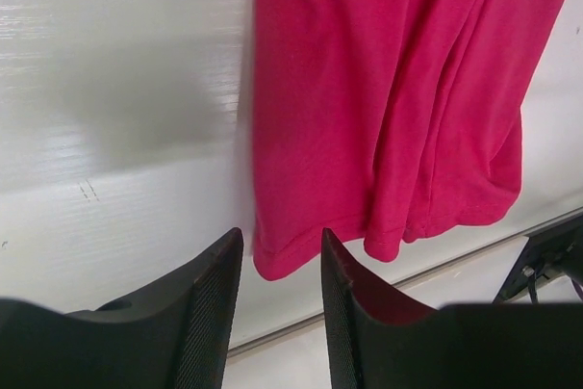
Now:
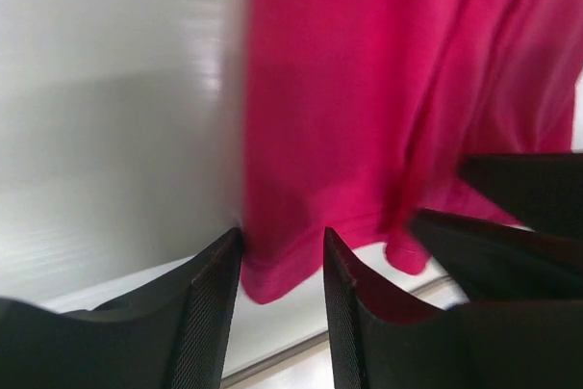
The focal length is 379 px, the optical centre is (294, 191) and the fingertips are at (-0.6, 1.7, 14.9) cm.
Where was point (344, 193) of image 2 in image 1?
[329, 198]
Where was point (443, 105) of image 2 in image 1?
[399, 135]
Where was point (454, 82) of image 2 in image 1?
[405, 120]
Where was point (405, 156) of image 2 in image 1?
[373, 171]
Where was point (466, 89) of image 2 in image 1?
[415, 125]
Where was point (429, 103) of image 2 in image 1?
[386, 133]
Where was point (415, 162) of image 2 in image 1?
[381, 176]
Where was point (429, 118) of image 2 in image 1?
[388, 146]
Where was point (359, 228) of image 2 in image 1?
[344, 226]
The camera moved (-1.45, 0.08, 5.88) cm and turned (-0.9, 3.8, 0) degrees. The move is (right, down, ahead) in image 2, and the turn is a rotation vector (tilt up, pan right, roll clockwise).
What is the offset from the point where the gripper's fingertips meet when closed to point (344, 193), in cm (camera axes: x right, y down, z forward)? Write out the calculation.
Match in image 1: (329, 198)
Lens distortion: small
With the camera's turn undone = (329, 198) rotated by (0.9, -3.8, 0) degrees = (304, 192)
Disparity in x = 304 - 344 = -40 px
Pixels from centre = 304 - 294 = 10 px
Depth = (focal length × move right - pixels from centre × move ahead) / disparity = (379 × (-1.45) - 10 × 5.88) / (-40) = (-549.55 - 58.8) / (-40) = -608.35 / (-40) = 15.2 cm
Right of the camera = (x - centre x) × depth / focal length = (344 - 294) × 15.2 / 379 = 2.0 cm
Down from the camera = (y - centre y) × depth / focal length = (193 - 191) × 15.2 / 379 = 0.1 cm
From the fingertips = (right, down, depth) - fingertips = (2.0, 0.1, 15.2) - (-0.6, 1.7, 14.9) = (2.6, -1.6, 0.3) cm
Is that point where the fingertips would close? maybe
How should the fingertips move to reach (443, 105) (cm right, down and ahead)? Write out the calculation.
Match in image 1: (399, 135)
Lens distortion: small
With the camera's turn undone = (399, 135) rotated by (0.9, -3.8, 0) degrees = (373, 130)
Disparity in x = 373 - 443 = -70 px
Pixels from centre = 373 - 294 = 79 px
Depth = (focal length × move right - pixels from centre × move ahead) / disparity = (379 × (-1.45) - 79 × 5.88) / (-70) = (-549.55 - 464.52) / (-70) = -1014.07 / (-70) = 14.5 cm
Right of the camera = (x - centre x) × depth / focal length = (443 - 294) × 14.5 / 379 = 5.7 cm
Down from the camera = (y - centre y) × depth / focal length = (105 - 191) × 14.5 / 379 = -3.3 cm
From the fingertips = (right, down, depth) - fingertips = (5.7, -3.3, 14.5) - (-0.6, 1.7, 14.9) = (6.3, -5.0, -0.4) cm
Is that point where the fingertips would close? no
